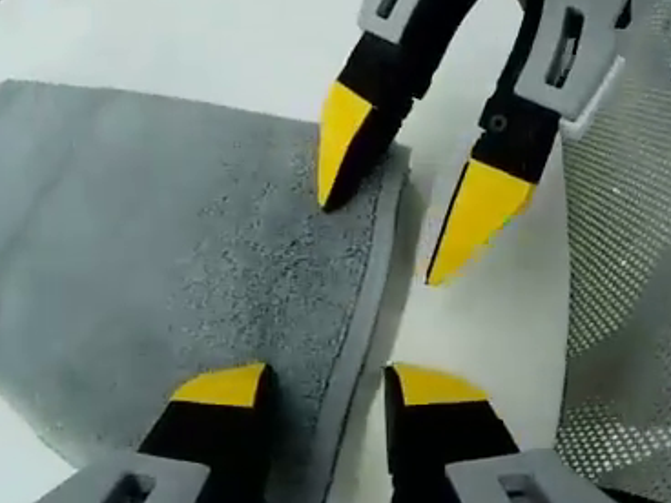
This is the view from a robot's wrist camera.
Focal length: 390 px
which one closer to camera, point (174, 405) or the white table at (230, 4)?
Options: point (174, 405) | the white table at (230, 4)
point (174, 405)

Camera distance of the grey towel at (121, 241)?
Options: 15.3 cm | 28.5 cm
15.3 cm

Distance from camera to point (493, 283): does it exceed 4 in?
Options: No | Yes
Yes

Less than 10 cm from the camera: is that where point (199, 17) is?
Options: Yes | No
No

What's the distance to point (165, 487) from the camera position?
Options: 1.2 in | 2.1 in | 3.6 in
2.1 in

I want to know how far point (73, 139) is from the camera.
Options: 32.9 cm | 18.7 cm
18.7 cm

